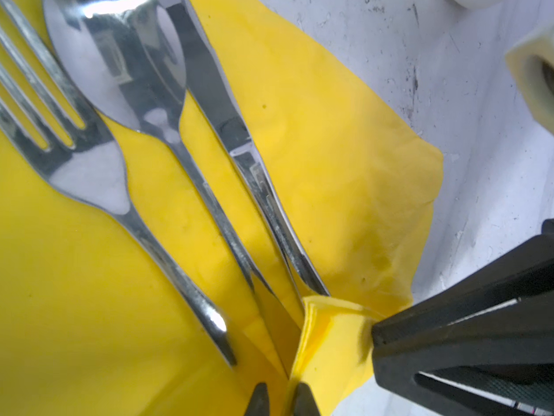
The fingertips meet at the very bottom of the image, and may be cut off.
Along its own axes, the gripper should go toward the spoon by 2 inches to the left and 4 inches up.
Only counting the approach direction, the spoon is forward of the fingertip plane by 2 inches.
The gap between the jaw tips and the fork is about 4 inches.
